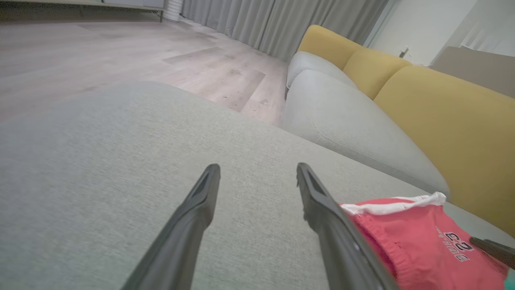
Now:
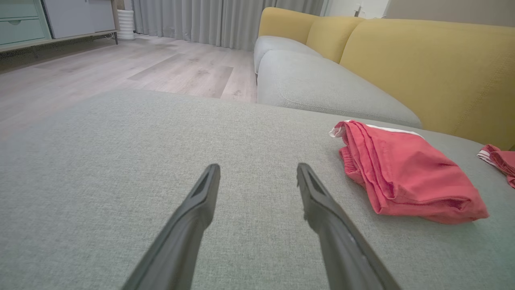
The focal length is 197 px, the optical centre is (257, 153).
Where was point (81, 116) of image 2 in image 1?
[111, 110]
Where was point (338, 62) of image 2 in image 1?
[373, 99]
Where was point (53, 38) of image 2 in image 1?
[102, 2]
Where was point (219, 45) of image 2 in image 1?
[257, 48]
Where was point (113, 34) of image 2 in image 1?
[160, 11]
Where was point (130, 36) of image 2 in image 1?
[175, 17]
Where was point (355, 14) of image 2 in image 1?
[401, 55]
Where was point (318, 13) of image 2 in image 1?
[362, 43]
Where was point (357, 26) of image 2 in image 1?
[401, 69]
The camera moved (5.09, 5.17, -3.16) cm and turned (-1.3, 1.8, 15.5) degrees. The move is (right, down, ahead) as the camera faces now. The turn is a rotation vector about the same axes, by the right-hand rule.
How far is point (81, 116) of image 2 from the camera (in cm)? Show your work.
Same point in image 1: (111, 110)
Lens distortion: too large to triangulate
Depth ≈ 30.5 cm
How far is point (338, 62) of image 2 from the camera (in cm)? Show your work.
Same point in image 1: (373, 99)
Lens distortion: small
With the camera's turn undone = (373, 99) rotated by (1.3, -1.8, -15.5) degrees = (347, 67)
Shift in x = 347 - 338 = 9 px, too small to triangulate
Depth ≈ 157.9 cm
